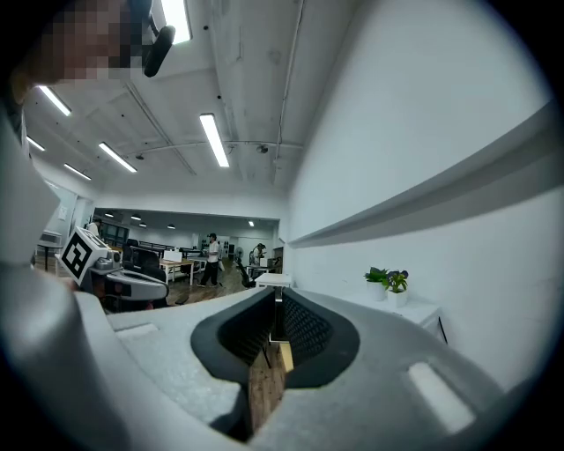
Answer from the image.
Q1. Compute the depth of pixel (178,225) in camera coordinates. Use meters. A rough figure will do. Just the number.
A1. 4.5

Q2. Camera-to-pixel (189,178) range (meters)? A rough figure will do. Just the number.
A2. 3.4

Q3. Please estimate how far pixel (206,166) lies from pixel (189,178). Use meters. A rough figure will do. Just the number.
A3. 0.8

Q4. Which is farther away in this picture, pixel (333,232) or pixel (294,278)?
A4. pixel (294,278)

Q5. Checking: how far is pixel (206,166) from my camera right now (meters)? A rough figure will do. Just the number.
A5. 3.1

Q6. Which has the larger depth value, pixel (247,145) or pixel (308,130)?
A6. pixel (247,145)

